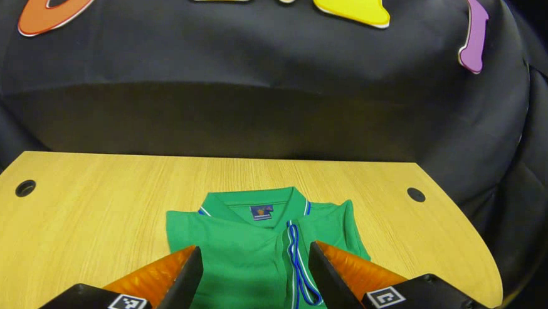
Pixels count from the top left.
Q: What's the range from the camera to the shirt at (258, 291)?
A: about 185mm
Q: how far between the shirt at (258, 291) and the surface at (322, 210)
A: about 183mm
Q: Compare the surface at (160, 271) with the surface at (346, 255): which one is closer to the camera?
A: the surface at (160, 271)
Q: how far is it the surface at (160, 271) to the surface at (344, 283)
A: about 103mm
